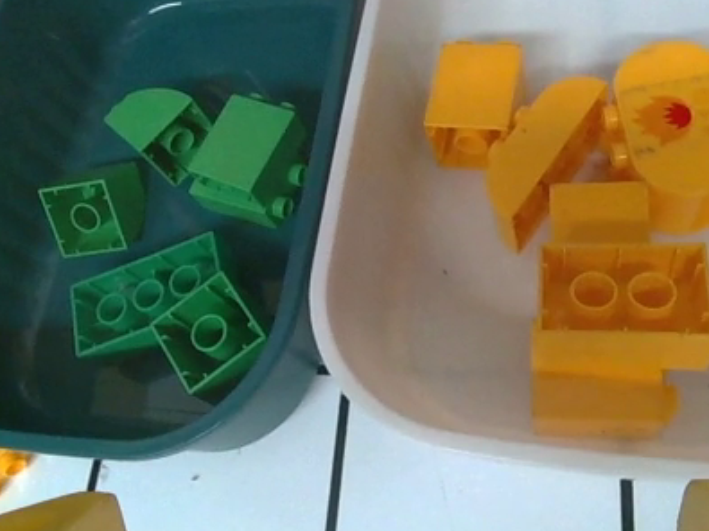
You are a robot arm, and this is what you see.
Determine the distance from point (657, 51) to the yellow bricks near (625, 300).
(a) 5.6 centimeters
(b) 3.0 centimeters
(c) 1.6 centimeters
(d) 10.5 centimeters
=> d
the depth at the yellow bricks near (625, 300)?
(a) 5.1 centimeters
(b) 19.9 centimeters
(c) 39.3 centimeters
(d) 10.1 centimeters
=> b
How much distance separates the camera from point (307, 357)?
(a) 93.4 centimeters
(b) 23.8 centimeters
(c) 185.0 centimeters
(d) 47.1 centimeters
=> b
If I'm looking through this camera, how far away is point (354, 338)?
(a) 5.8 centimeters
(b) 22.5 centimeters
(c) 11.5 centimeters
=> b
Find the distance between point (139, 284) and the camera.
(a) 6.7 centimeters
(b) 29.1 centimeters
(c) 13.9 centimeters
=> b
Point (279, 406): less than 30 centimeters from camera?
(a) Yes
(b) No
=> a
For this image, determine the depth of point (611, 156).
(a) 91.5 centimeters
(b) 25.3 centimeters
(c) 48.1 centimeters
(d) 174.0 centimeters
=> b
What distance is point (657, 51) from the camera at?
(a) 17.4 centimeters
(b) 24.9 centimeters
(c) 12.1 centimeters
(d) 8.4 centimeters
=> b
